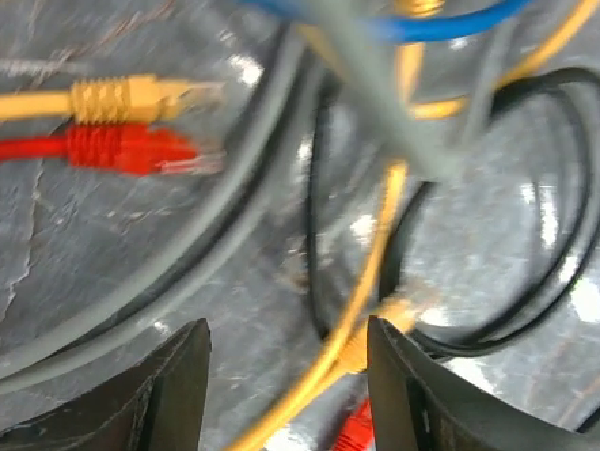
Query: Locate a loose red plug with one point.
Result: x=129, y=148
